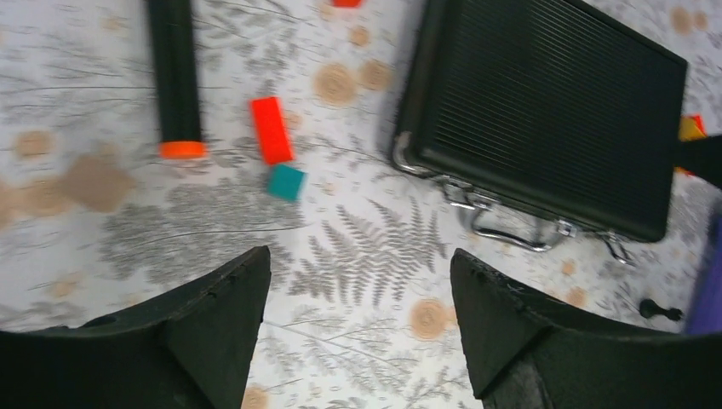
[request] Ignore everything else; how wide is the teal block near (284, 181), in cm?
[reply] Something like 2.7 cm.
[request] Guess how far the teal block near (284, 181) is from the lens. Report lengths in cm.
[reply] Around 29.3 cm.
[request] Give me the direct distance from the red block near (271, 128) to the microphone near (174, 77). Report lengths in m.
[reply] The distance is about 0.077 m.
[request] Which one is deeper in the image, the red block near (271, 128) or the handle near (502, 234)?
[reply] The handle, by depth.
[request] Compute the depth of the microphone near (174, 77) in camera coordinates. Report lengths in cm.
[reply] 26.6 cm.
